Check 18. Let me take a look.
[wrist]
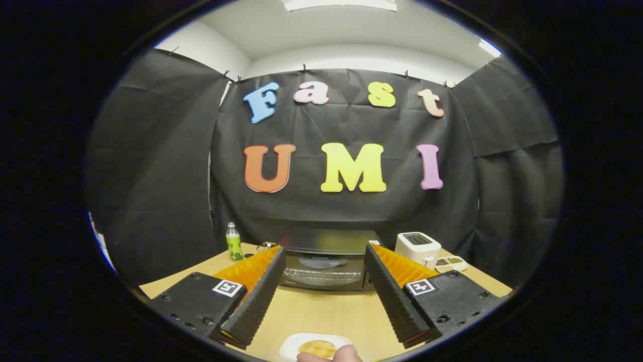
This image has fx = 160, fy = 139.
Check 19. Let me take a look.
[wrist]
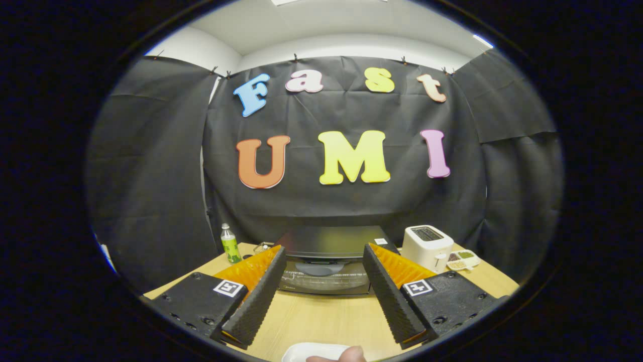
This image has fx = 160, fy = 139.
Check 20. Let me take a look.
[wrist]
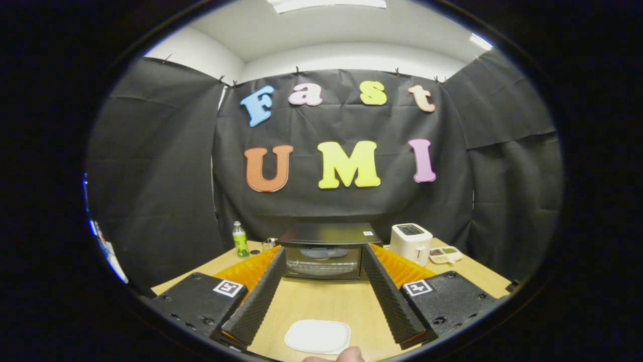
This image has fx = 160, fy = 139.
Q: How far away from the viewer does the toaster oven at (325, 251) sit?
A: 17.3 in
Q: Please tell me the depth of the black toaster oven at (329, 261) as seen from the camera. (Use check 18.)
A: 15.0 in
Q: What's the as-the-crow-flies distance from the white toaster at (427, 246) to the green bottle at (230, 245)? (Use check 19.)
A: 26.2 in
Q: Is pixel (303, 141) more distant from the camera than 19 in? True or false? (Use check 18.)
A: True
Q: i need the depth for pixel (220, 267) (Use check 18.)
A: 18.4 in
